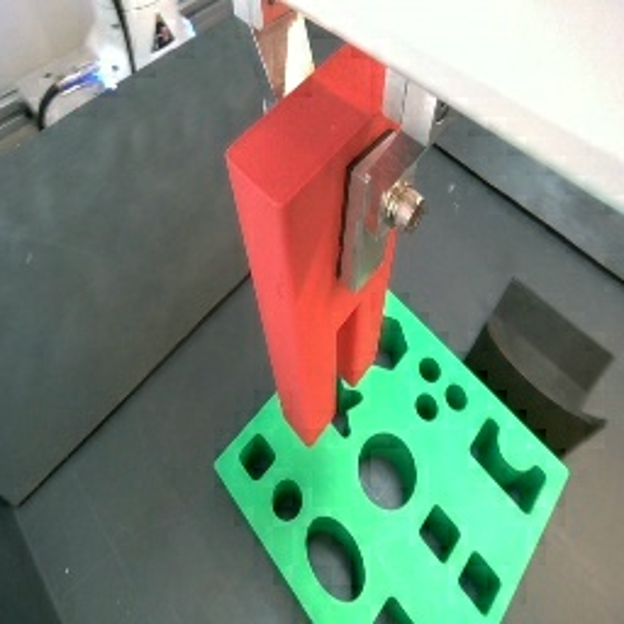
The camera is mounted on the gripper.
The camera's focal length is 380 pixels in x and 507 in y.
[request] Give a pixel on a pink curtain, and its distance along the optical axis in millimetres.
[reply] not found
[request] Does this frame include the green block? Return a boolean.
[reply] true
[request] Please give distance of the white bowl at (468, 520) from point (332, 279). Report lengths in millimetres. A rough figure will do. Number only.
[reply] not in this picture
